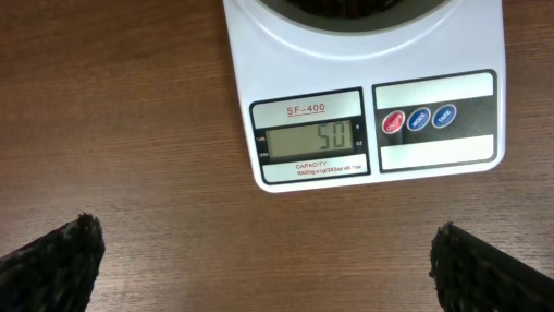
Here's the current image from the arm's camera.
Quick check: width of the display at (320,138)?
Close to 0.017 m.
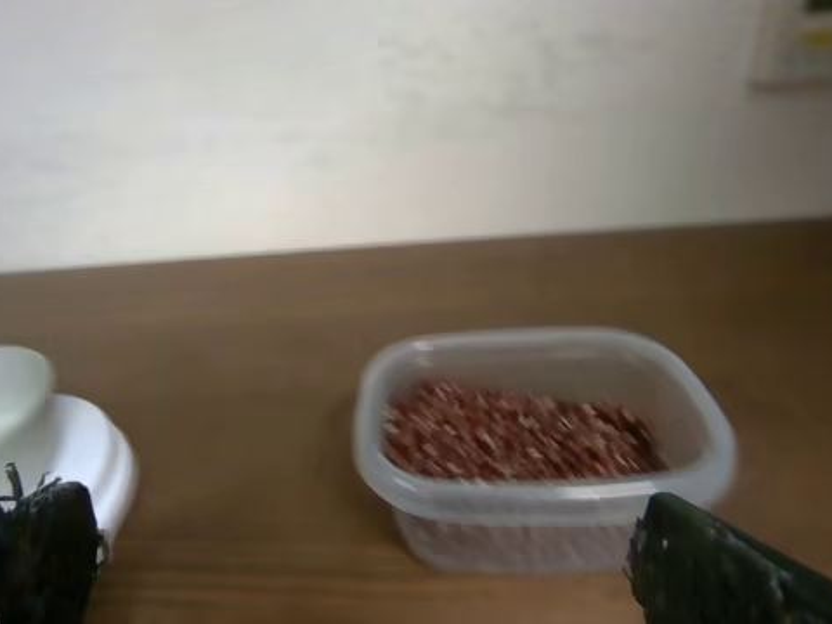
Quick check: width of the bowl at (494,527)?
Close to 0.155 m.
